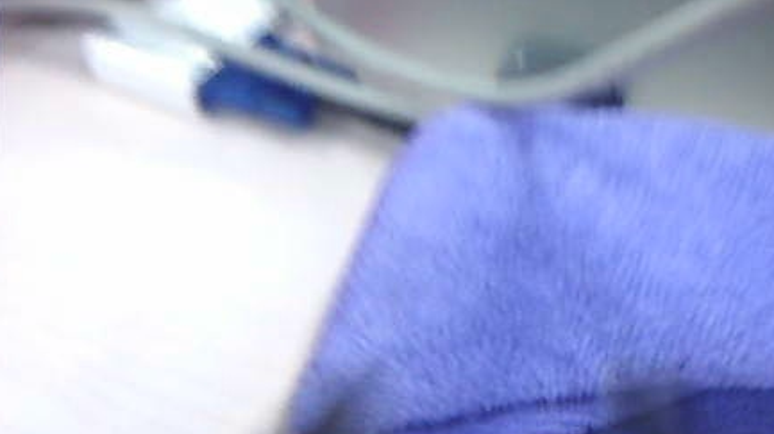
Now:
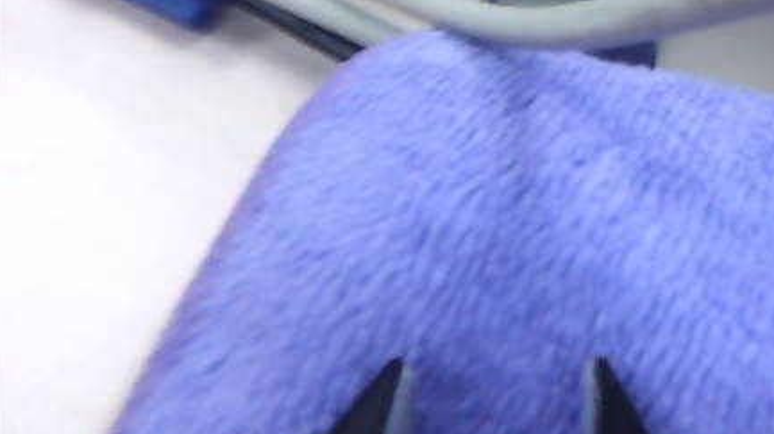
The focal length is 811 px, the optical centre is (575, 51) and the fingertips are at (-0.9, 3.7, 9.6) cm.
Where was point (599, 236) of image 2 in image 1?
[581, 210]
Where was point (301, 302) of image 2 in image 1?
[416, 270]
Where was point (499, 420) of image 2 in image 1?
[538, 325]
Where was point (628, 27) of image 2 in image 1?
[591, 79]
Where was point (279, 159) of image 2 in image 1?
[386, 195]
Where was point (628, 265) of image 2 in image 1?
[599, 225]
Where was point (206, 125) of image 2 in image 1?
[319, 191]
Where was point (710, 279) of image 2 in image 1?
[650, 227]
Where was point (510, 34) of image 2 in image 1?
[515, 98]
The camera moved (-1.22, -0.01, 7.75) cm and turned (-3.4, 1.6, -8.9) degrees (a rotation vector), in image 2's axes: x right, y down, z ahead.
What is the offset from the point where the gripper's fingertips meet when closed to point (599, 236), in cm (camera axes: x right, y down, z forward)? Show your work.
Same point in image 1: (581, 210)
Lens distortion: small
Corrected for the turn = (581, 210) rotated by (3.4, -1.6, 8.9) degrees = (538, 158)
Shift in y = 158 - 236 = -78 px
Pixels from centre = 158 - 51 = 107 px
Depth = (focal length * move down - pixels from centre * move ahead) / shift = (811 * (-0.01) - 107 * 7.75) / (-78) = (-8.11 - 829.25) / (-78) = -837.36 / (-78) = 10.7 cm
Right of the camera = (x - centre x) * depth / focal length = (599 - 575) * 10.7 / 811 = 0.3 cm
Down from the camera = (y - centre y) * depth / focal length = (236 - 51) * 10.7 / 811 = 2.4 cm
Offset = (right, down, depth) - fingertips = (0.3, 2.4, 10.7) - (-0.9, 3.7, 9.6) = (1.2, -1.3, 1.1) cm
Between the fingers? no
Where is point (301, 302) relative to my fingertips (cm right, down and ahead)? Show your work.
Same point in image 1: (416, 270)
Lens distortion: small
Corrected for the turn = (416, 270) rotated by (3.4, -1.6, 8.9) degrees = (367, 192)
Shift in y = 192 - 302 = -110 px
Pixels from centre = 192 - 51 = 141 px
Depth = (focal length * move down - pixels from centre * move ahead) / shift = (811 * (-0.01) - 141 * 7.75) / (-110) = (-8.11 - 1092.75) / (-110) = -1100.86 / (-110) = 10.0 cm
Right of the camera = (x - centre x) * depth / focal length = (301 - 575) * 10.0 / 811 = -3.4 cm
Down from the camera = (y - centre y) * depth / focal length = (302 - 51) * 10.0 / 811 = 3.1 cm
Offset = (right, down, depth) - fingertips = (-3.4, 3.1, 10.0) - (-0.9, 3.7, 9.6) = (-2.5, -0.6, 0.4) cm
Between the fingers? maybe
